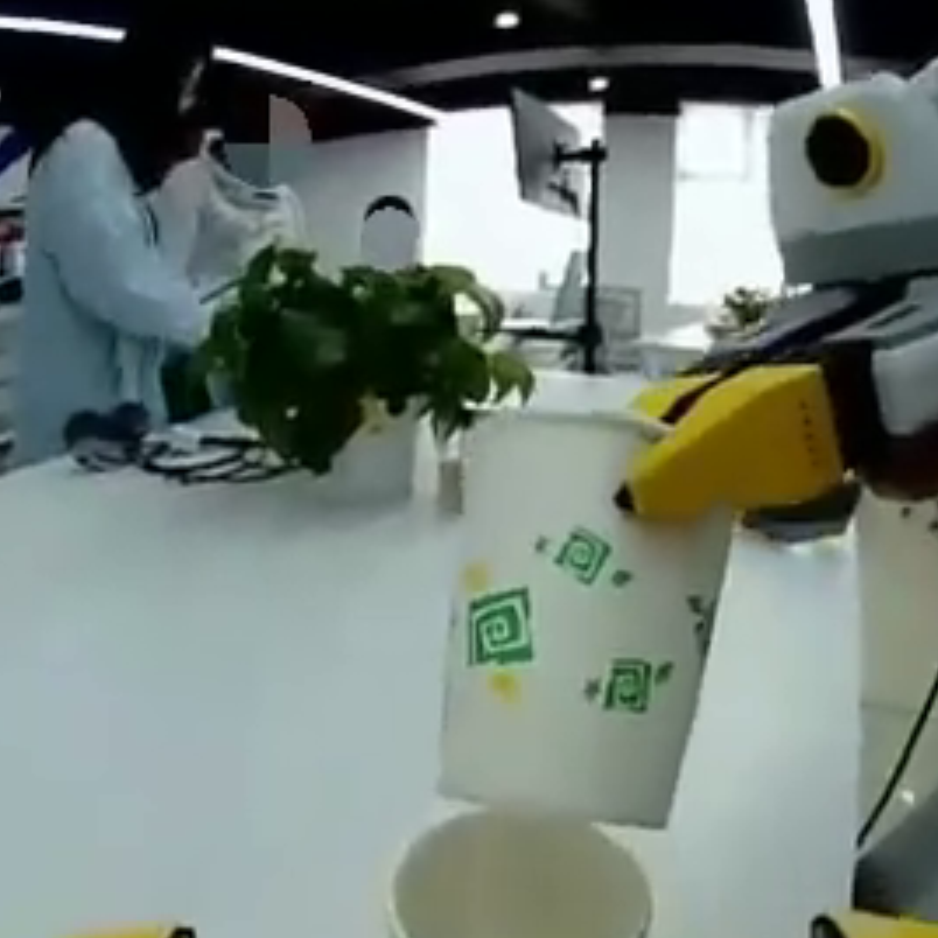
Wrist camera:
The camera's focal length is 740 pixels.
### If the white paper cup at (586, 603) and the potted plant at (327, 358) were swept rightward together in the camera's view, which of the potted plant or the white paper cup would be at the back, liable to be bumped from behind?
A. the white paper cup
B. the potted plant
B. the potted plant

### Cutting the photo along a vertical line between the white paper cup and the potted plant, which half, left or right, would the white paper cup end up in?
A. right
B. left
A. right

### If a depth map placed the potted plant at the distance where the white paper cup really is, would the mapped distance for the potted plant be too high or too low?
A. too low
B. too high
A. too low

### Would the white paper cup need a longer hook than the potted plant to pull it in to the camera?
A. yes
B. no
B. no

